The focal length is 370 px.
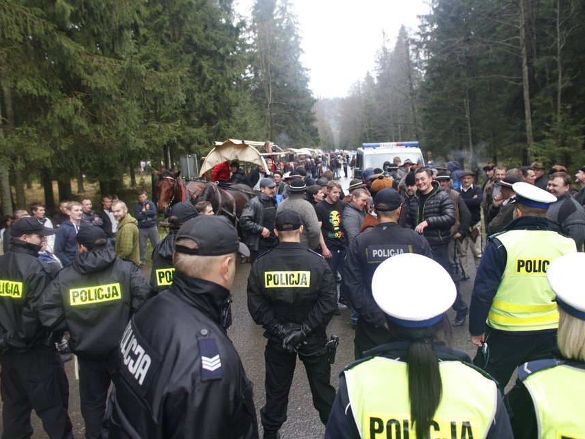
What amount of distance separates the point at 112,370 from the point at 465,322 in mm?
4668

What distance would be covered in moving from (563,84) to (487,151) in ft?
35.5

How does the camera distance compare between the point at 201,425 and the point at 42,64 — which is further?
the point at 42,64

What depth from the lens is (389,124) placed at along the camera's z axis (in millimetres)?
45313

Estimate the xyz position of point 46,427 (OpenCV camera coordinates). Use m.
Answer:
(-2.17, 1.83, 3.31)

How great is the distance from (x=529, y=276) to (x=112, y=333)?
136 inches

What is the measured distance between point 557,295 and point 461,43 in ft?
94.5

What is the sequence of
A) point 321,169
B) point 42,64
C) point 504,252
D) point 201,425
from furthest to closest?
1. point 321,169
2. point 42,64
3. point 504,252
4. point 201,425

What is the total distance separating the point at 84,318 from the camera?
321 cm

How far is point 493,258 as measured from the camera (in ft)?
9.58

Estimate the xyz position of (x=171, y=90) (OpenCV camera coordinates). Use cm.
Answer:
(-435, -466, 1348)

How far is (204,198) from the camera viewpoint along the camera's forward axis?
8.36m

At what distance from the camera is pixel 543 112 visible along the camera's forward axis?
20.3 m

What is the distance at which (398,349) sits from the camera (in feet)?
5.01

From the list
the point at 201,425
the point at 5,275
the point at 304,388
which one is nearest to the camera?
the point at 201,425

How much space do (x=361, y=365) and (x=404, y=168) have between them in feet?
31.9

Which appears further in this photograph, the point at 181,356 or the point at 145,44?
the point at 145,44

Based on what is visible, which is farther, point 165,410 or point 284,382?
point 284,382

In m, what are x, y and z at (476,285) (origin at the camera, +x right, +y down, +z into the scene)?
(1.53, 0.54, 3.05)

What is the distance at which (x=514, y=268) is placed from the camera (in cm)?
287

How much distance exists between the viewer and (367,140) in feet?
200

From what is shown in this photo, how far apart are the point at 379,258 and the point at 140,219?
23.5ft

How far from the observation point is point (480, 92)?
26972 millimetres
